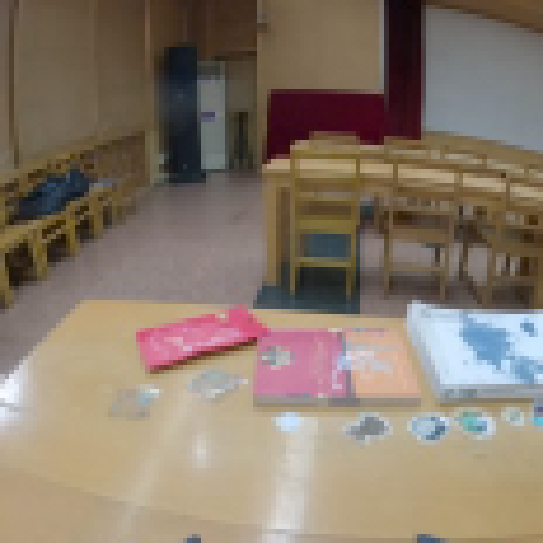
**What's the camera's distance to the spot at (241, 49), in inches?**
227.7 in.

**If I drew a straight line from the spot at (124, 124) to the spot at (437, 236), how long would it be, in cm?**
411.6 cm.

